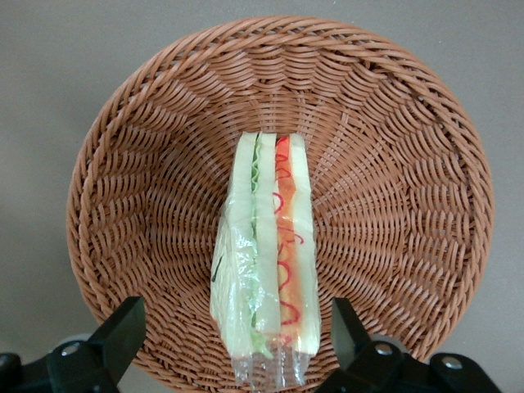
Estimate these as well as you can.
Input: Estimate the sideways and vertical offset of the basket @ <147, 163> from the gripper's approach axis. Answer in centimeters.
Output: left 7.6 centimeters and up 6.7 centimeters
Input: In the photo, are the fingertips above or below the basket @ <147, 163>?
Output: below
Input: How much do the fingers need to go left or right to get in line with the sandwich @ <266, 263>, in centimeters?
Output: right 1.3 centimeters
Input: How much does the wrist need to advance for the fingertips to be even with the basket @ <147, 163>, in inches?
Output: ~3.6 inches
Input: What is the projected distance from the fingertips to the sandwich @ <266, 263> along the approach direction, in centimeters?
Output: ~0.7 centimeters
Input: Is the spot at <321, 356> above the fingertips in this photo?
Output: no
